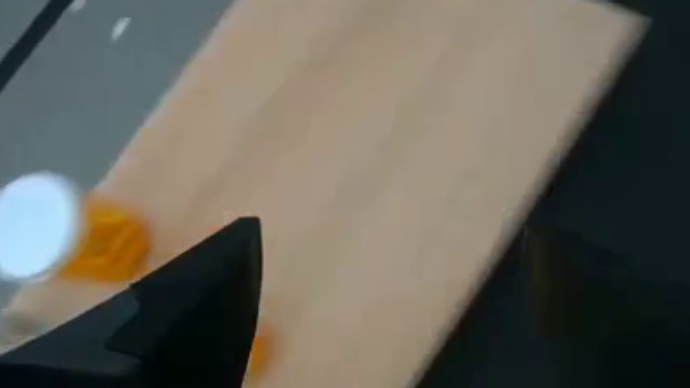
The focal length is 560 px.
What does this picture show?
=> It shows a blurry close view of a pale wooden board with a white-topped orange container at its left edge and a black gripper finger in front.
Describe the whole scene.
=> A light wooden board lies at a slant across a blurry view, with a grey surface at the upper left and a very dark area on the right. At the left is an orange bottle-like object with a round white top, and a black gripper finger reaches in from the bottom left. A small bit of something orange shows beside the finger.
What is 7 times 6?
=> 42
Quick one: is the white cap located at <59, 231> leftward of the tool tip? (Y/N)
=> Y
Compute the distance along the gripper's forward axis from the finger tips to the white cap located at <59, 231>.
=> 10.8 cm
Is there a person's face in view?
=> No, there isn't.
